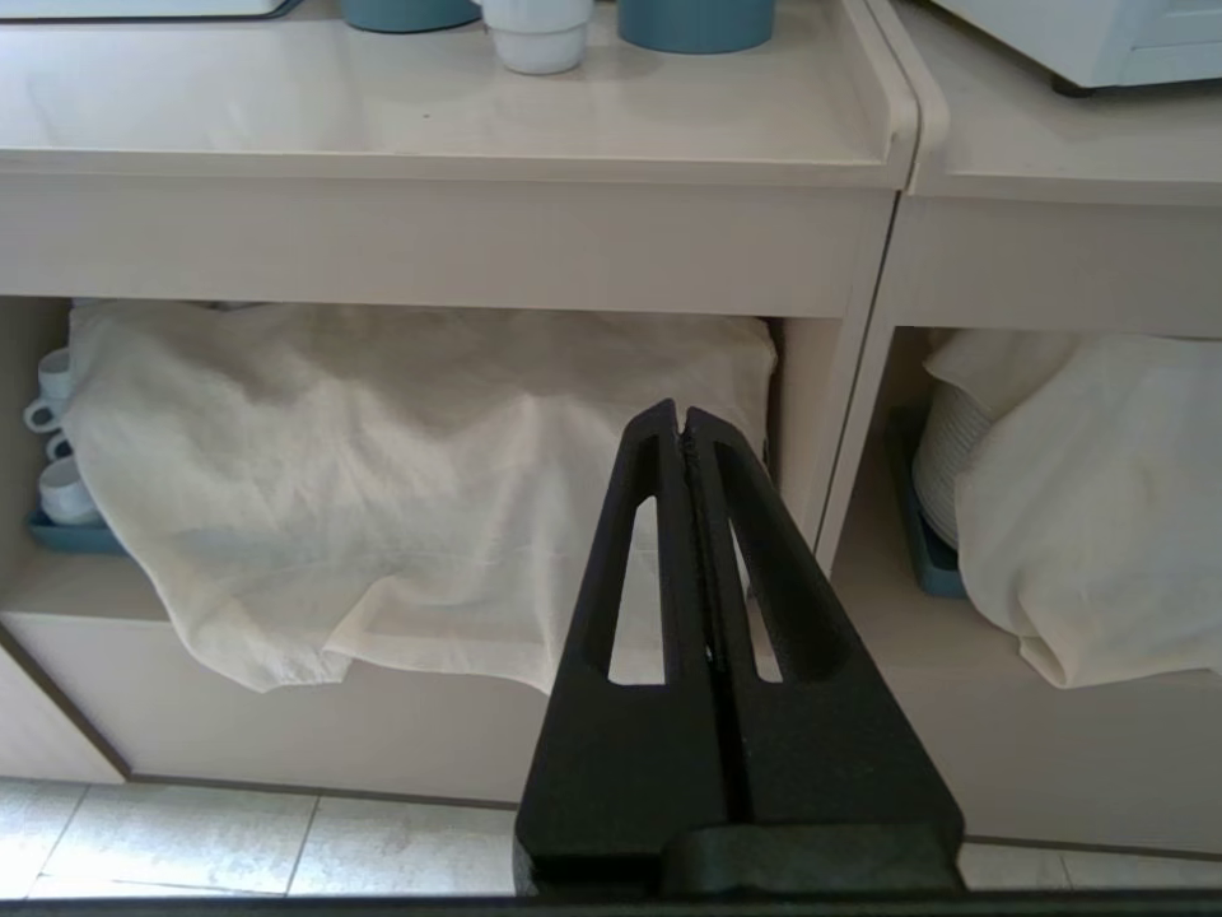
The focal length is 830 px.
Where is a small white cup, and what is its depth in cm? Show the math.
Location: (68, 501)
Endpoints: (50, 465), (78, 525)
Apparent size = sqrt((78 - 50)^2 + (525 - 465)^2) = 66 px
True size: about 6.9 cm
Distance = focal length * true size / apparent size = 830 * 6.9 / 66 = 86.8 cm
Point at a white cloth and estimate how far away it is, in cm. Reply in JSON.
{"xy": [345, 456], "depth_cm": 76.8}
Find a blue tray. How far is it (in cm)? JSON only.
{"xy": [933, 558], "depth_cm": 82.9}
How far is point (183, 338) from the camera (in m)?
0.822
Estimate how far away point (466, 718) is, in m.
0.906
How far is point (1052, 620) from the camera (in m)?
0.767
